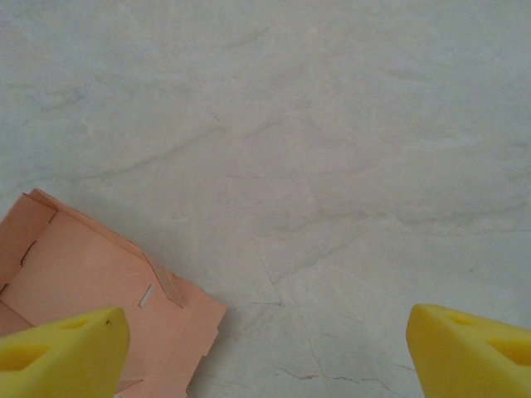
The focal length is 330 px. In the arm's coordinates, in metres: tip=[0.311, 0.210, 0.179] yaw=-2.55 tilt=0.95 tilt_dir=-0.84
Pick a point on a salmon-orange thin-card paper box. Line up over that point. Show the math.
Salmon-orange thin-card paper box: at (67, 267)
Going straight down, the gripper lands at: (310, 349)
Offset right in the image ≈ -0.225 m
Offset up in the image ≈ 0.073 m
Image right, in the arm's axes = (cos(yaw), sin(yaw)) = (cos(-2.55), sin(-2.55)) = (-0.830, -0.558)
Image up, in the arm's axes = (-sin(yaw), cos(yaw)) = (0.558, -0.830)
Move = offset right · image right + offset up · image up = -0.225 · (-0.830, -0.558) + 0.073 · (0.558, -0.830) = (0.227, 0.065) m
Goal = tip + move = (0.311, 0.210) + (0.227, 0.065) = (0.538, 0.275) m
Distance to move = √(0.227² + 0.065²) = 0.236 m
Lined up before the move (within 0.02 m)? 0.236 ≥ 0.02, so no
